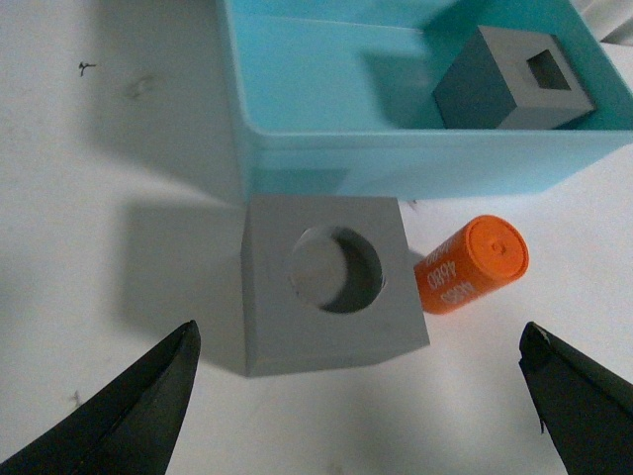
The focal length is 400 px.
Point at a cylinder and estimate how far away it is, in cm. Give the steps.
Pixel: (485, 256)
Opposite edges: (454, 233), (483, 294)
Size in pixels = √((483 − 454)² + (294 − 233)²) = 68 px
Physical size ≈ 4.2 cm
Distance from the camera = focal length × physical size ÷ size in pixels = 400 × 4.2 ÷ 68 = 24.7 cm
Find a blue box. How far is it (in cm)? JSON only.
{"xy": [332, 79], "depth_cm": 38.1}
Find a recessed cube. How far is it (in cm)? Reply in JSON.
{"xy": [510, 79], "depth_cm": 32.0}
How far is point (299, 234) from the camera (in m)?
0.212
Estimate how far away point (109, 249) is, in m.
0.266
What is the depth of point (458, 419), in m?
0.272
